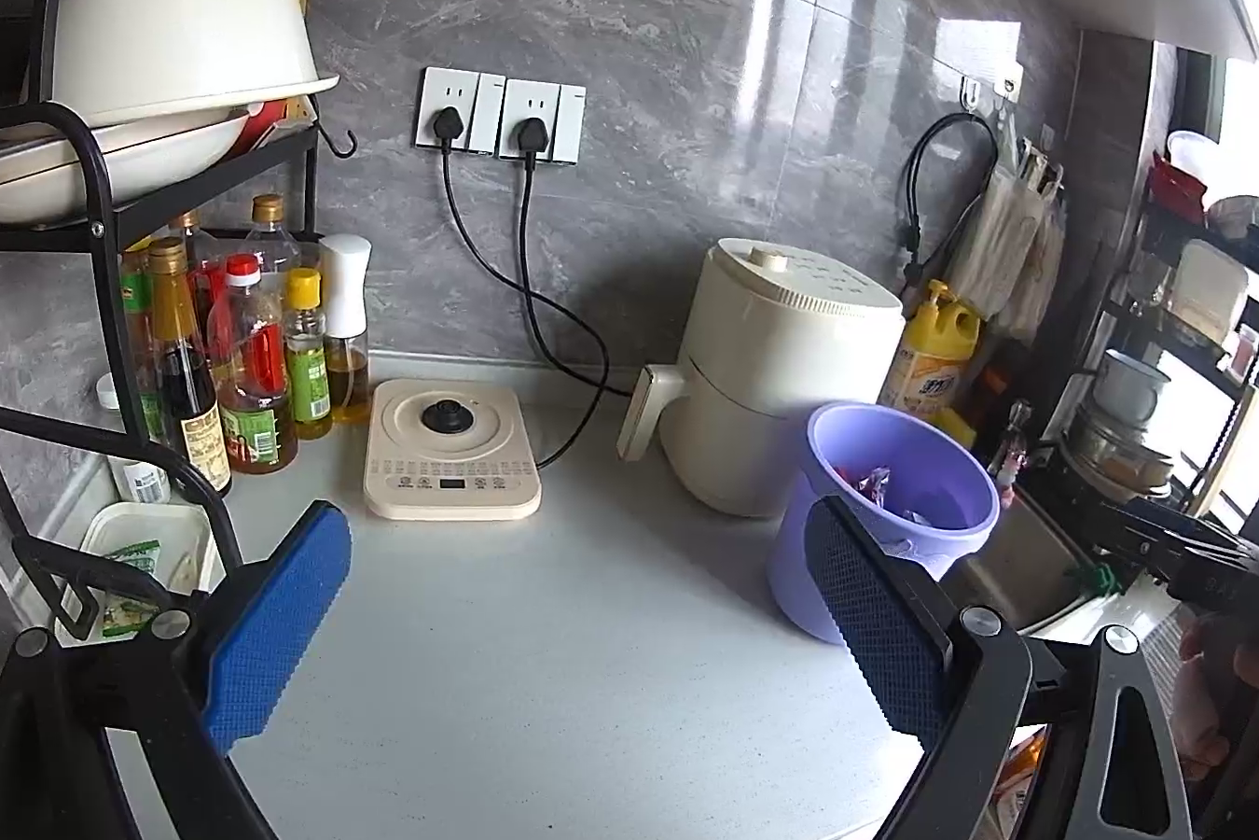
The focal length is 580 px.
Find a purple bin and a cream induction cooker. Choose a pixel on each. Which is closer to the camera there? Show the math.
Purple bin: pixel (939, 481), depth ≈ 46.3 cm
Cream induction cooker: pixel (447, 447), depth ≈ 57.0 cm
Comparison: 46.3 < 57.0
Closer: purple bin
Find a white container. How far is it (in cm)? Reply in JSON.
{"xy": [193, 38], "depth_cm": 19.7}
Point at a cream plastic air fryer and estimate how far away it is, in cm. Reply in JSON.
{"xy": [784, 333], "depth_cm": 48.7}
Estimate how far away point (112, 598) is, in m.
0.295
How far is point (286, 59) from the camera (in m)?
0.258
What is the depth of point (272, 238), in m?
0.524
